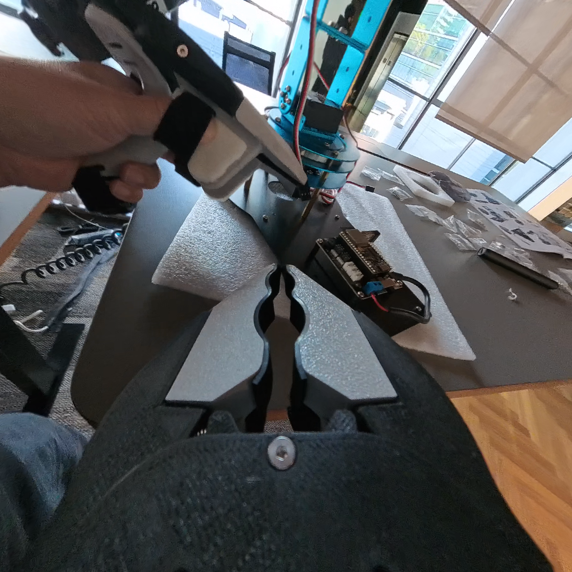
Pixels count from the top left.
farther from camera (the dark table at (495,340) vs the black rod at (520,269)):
The black rod
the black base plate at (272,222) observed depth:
23.9 centimeters
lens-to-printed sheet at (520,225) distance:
65.5 centimeters
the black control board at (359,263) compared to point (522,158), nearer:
The black control board at (359,263)
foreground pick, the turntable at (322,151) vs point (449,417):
Point (449,417)
